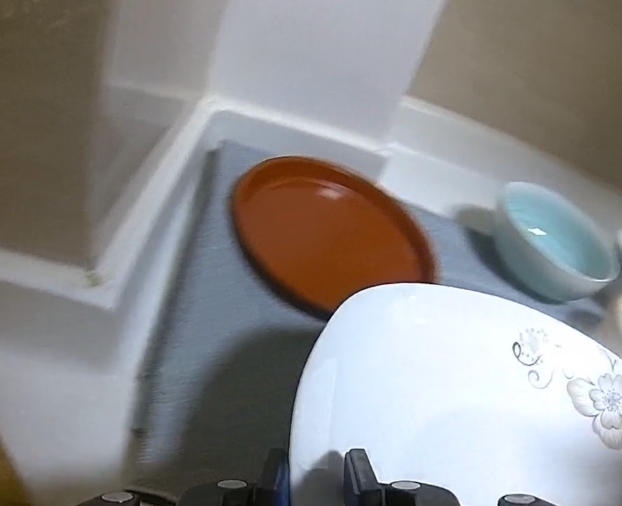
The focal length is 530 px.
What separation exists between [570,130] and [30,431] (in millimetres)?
602

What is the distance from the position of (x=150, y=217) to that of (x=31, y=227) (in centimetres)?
7.4

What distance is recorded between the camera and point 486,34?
1.661 ft

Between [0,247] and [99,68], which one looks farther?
[0,247]

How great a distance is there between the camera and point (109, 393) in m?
0.246

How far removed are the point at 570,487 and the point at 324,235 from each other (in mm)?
233

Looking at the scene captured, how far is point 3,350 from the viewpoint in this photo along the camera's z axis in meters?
0.241

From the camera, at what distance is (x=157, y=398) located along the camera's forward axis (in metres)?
0.237

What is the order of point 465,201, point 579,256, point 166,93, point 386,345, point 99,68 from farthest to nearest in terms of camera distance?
point 465,201, point 579,256, point 166,93, point 386,345, point 99,68

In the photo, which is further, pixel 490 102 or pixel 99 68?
pixel 490 102

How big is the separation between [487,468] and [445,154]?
43.3 cm

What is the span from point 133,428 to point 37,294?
0.080 m

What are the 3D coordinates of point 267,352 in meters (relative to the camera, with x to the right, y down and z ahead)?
(-0.024, 0.054, 0.285)

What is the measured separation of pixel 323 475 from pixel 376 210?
300 millimetres

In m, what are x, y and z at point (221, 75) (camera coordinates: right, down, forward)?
(-0.070, -0.141, 0.399)

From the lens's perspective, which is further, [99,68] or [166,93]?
[166,93]

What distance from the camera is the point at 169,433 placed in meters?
0.227

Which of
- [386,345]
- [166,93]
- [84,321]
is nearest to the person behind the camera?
[386,345]

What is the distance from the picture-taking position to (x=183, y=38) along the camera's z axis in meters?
0.273

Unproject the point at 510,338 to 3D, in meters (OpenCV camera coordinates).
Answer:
(0.094, 0.038, 0.236)

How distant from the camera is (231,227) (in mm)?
339

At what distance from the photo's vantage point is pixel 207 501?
90 millimetres

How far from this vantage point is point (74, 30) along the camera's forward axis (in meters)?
0.158
